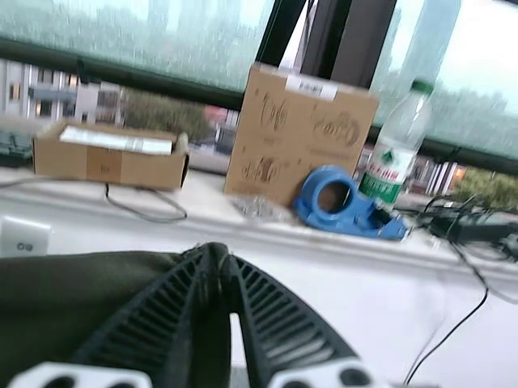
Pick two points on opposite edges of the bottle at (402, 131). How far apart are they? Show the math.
Actual span ≈ 17.9 cm
Edges: (376, 198), (423, 82)
Apparent span = sqrt((423 - 376)^2 + (198 - 82)^2) = 125 px
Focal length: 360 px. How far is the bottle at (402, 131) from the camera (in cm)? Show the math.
Depth = focal length * actual span / apparent span = 360 * 17.9 / 125 = 51.6 cm
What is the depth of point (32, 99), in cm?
89.3
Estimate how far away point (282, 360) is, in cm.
8.1
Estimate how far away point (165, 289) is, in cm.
10.4
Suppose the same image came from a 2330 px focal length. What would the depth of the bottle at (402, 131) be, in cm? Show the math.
Depth = focal length * actual span / apparent span = 2330 * 17.9 / 125 = 333.7 cm
